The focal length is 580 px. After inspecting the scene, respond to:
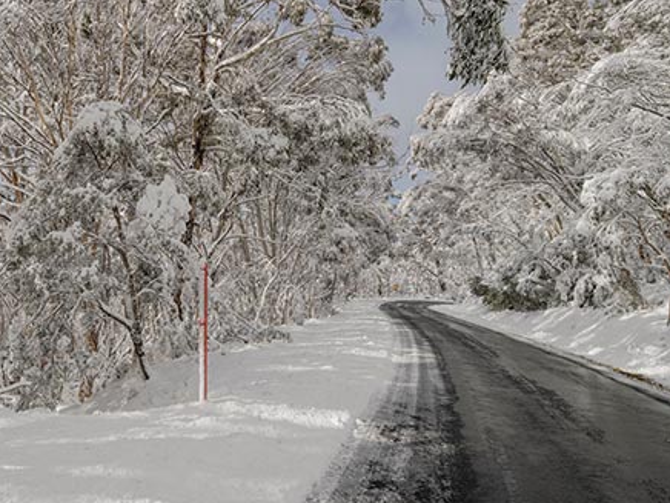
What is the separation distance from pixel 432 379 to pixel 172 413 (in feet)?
14.9

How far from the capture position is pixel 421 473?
450cm

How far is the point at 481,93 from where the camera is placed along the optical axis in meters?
15.8

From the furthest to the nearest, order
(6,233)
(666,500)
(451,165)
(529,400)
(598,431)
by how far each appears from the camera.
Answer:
(451,165) > (6,233) > (529,400) > (598,431) > (666,500)

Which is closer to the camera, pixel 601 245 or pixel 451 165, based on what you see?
pixel 601 245

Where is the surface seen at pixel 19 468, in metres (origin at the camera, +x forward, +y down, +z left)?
(4.00, 1.38, 2.00)

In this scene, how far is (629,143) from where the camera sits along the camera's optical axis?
41.1ft

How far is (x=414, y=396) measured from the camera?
25.5ft

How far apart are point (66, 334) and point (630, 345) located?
38.6 feet

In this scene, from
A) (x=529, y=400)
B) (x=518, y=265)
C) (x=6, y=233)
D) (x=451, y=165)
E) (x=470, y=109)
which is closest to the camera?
(x=529, y=400)

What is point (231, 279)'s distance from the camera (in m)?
19.0

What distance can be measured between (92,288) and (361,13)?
20.0 feet

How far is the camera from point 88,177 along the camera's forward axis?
8253 millimetres

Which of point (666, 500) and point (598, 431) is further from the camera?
point (598, 431)

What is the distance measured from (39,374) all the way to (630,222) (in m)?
12.4

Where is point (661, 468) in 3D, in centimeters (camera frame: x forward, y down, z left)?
(452, 176, -266)

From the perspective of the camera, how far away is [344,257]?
74.5ft

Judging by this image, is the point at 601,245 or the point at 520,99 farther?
the point at 520,99

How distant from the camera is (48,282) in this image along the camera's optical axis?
843 cm

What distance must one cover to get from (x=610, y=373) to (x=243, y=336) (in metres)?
7.71

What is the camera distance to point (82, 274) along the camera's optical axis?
8443 mm

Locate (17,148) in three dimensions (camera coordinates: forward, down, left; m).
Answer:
(12.58, -2.17, 6.52)

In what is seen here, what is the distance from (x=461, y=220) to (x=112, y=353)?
1976 cm
